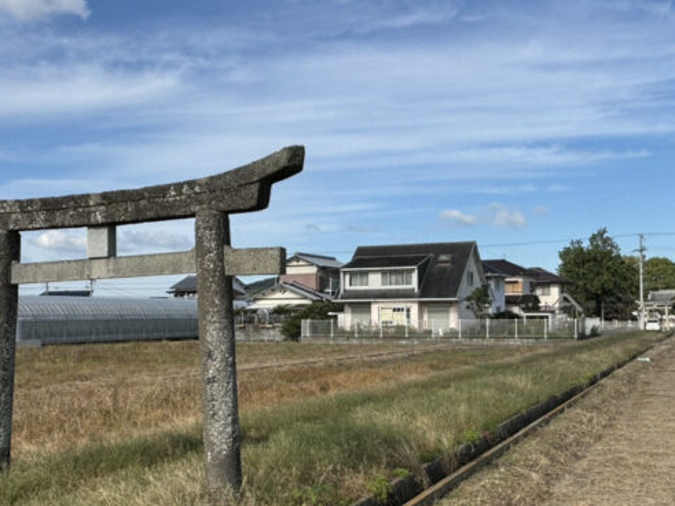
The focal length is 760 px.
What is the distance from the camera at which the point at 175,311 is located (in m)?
48.3

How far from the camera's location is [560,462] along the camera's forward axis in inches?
333

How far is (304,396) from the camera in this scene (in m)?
13.8

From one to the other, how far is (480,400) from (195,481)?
6.67 m

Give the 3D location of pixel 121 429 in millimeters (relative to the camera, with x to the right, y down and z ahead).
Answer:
(-2729, 2249, 9730)

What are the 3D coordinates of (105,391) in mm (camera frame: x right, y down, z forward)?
(-4708, 2826, 15672)

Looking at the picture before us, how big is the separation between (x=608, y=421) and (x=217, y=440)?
845 centimetres

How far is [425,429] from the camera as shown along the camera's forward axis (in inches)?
328

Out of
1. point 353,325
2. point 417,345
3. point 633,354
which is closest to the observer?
point 633,354

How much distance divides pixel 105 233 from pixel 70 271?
53 cm

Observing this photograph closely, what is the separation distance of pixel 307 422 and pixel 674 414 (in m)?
7.04

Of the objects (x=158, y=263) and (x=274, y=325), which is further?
(x=274, y=325)

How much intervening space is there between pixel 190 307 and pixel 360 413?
41.2 metres

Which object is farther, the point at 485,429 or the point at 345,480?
the point at 485,429

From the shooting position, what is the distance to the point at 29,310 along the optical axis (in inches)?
1466

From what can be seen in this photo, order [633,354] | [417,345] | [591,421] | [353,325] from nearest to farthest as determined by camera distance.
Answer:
1. [591,421]
2. [633,354]
3. [417,345]
4. [353,325]

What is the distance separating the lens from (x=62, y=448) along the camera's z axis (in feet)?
25.8

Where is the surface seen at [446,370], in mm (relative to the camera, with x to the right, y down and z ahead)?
(2866, 3106, 19744)

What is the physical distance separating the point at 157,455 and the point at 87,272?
1900 millimetres

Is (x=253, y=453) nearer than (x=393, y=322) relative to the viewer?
Yes

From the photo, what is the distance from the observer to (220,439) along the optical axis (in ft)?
17.4

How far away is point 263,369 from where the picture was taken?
22854 mm

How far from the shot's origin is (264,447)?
22.7 ft
